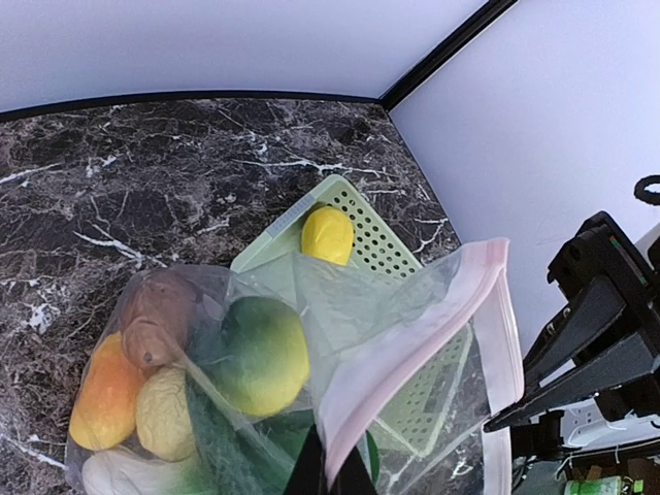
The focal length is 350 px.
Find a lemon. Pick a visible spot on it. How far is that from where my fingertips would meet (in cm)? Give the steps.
Where the fingertips would meet: at (329, 436), depth ≈ 9.2 cm
Lemon: at (326, 239), depth ≈ 41.3 cm
Ahead = object depth − fingertip depth = 41.3 − 9.2 = 32.1 cm
Right of the fingertips ≈ 0.4 cm
Down from the fingertips ≈ -6.5 cm
Distance = √(ahead² + right² + down²) = √(32.1² + 0.4² + (-6.5)²) = 32.8 cm
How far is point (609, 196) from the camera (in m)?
0.507
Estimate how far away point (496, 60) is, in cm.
59.7
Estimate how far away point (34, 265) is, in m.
0.265
